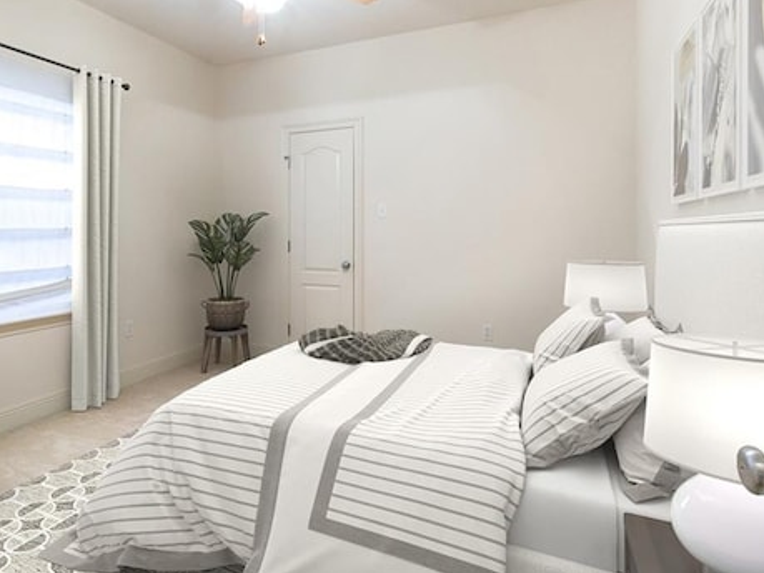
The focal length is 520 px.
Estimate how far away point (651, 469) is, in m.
1.402
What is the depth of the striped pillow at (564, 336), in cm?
210.4
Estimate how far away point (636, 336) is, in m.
2.062
